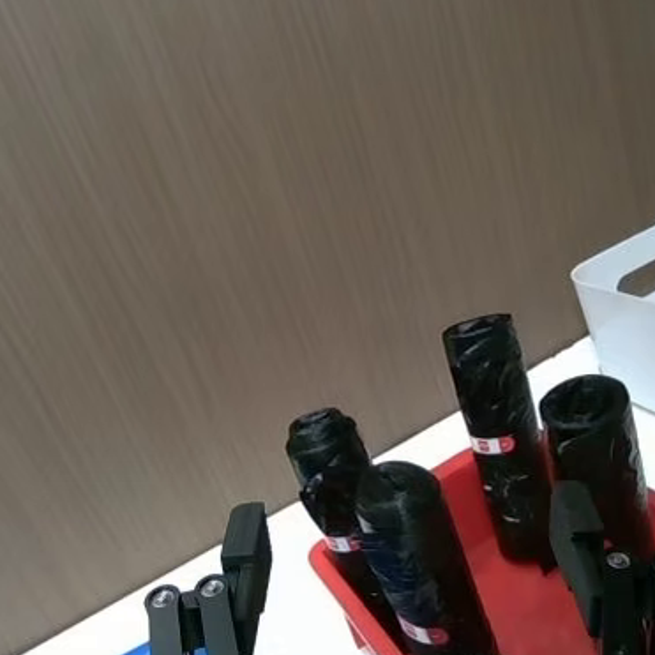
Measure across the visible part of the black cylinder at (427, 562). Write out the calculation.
True size ≈ 4.0 cm
Edge pixels: (378, 580), (461, 550)
Apparent size = sqrt((461 - 378)^2 + (580 - 550)^2) = 88 px
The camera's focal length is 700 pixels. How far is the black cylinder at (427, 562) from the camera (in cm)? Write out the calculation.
Depth = focal length * true size / apparent size = 700 * 4.0 / 88 = 31.8 cm
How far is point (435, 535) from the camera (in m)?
0.30
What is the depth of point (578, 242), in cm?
70.5
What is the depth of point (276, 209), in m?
0.56
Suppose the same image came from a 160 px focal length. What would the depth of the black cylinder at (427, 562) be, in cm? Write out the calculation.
Depth = focal length * true size / apparent size = 160 * 4.0 / 88 = 7.3 cm
